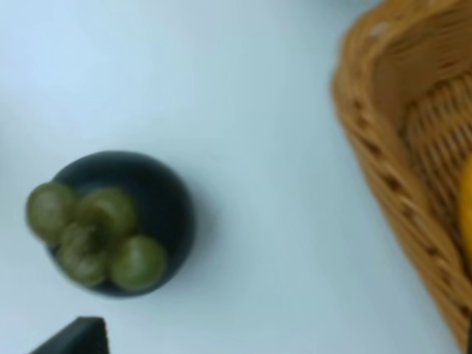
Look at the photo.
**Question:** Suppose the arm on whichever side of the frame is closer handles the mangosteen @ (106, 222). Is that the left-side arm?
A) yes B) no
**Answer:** A) yes

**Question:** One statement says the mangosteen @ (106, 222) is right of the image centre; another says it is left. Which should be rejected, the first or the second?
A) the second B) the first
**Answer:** B) the first

